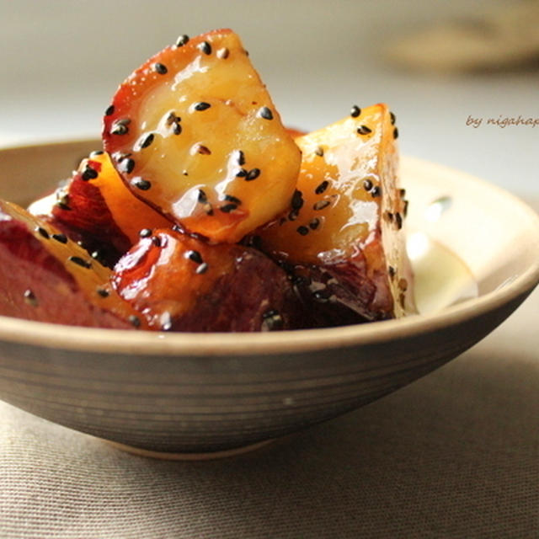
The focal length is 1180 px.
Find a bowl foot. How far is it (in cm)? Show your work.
Position in the image: (189, 456)
Opposite edges: (104, 440), (272, 440)
Apparent size = 272 - 104 = 168 px
Actual size ~ 3.3 cm
Distance from the camera = focal length * actual size / apparent size = 1180 * 3.3 / 168 = 23.2 cm
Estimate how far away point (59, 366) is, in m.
0.186
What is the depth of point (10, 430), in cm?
24.0
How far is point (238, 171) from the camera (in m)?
0.217
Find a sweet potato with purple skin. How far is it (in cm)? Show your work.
Position in the image: (347, 222)
Opposite edges: (342, 323), (354, 108)
Apparent size = sqrt((354 - 342)**2 + (323 - 108)**2) = 215 px
Actual size ~ 4.3 cm
Distance from the camera = focal length * actual size / apparent size = 1180 * 4.3 / 215 = 23.6 cm
